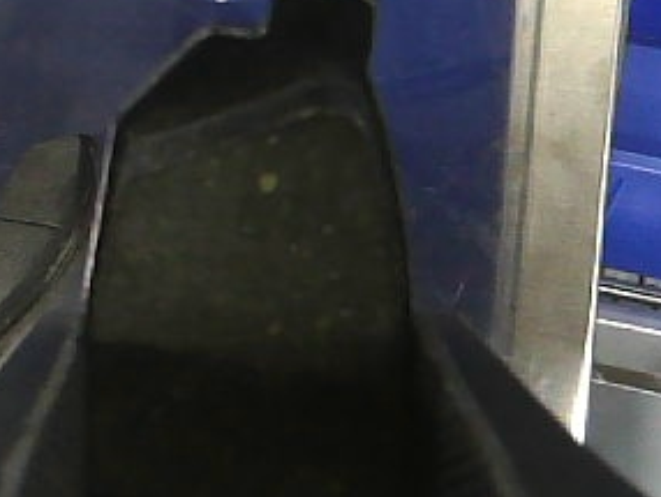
Does the spot at (313, 486) or the spot at (514, 193) sit farther from the camera? -> The spot at (514, 193)
Going by depth from the camera, is the spot at (160, 8) the nearer one relative to the spot at (454, 495)? -> No
i need the depth for the spot at (250, 262) -> About 11.8 centimeters
Need to know the nearer one: the spot at (650, 209) or the spot at (125, 146). -> The spot at (125, 146)
